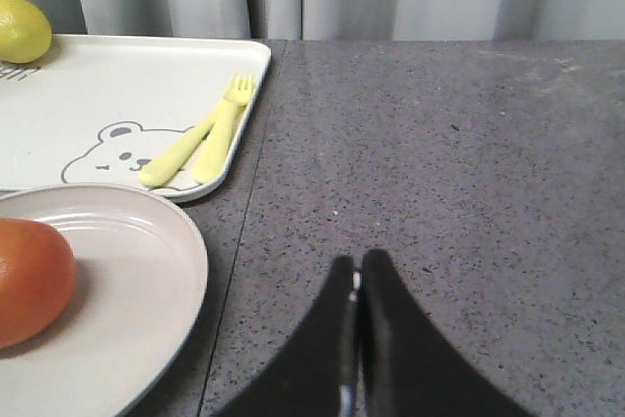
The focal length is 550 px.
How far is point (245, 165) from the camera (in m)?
0.445
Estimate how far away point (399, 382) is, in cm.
6.9
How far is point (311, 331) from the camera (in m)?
0.083
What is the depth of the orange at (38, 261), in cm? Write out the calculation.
True span ≈ 5.8 cm
Edges: (38, 221), (38, 332)
Apparent span = 332 − 221 = 111 px
Distance from the camera = focal length × true span / apparent span = 550 × 5.8 / 111 = 28.7 cm
